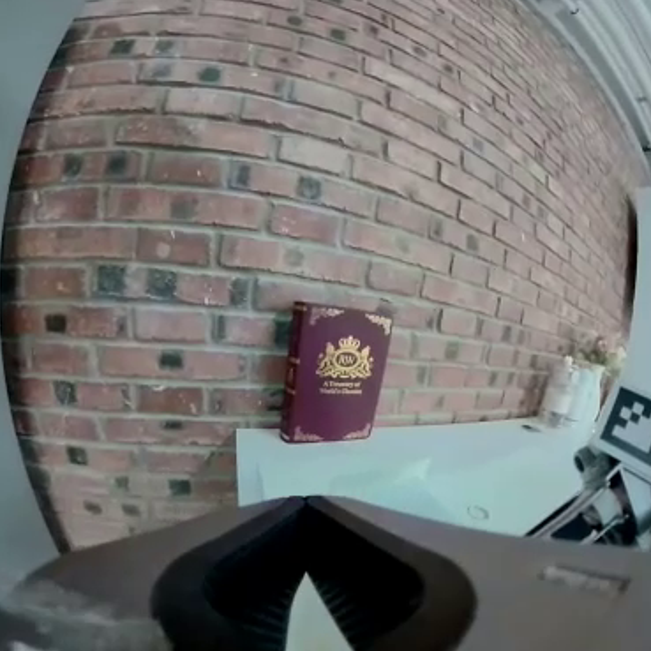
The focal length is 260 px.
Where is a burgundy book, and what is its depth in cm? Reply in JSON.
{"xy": [337, 346], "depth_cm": 39.1}
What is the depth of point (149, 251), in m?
0.336
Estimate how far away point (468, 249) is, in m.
0.470
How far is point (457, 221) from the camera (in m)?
0.449
